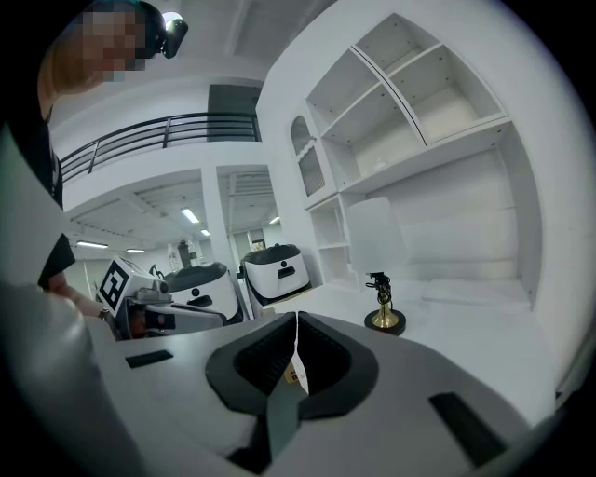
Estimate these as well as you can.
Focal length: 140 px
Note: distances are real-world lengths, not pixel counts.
Please determine how far apart the spot at pixel 255,241 and the spot at pixel 232,143 are. Roughly is fine. -> 256cm
the depth at the spot at pixel 255,241? Roughly is fine. -> 382cm
Under 600cm from the camera, the spot at pixel 247,196? -> yes
Depth reading at the spot at pixel 233,151? Roughly is fine. -> 180cm
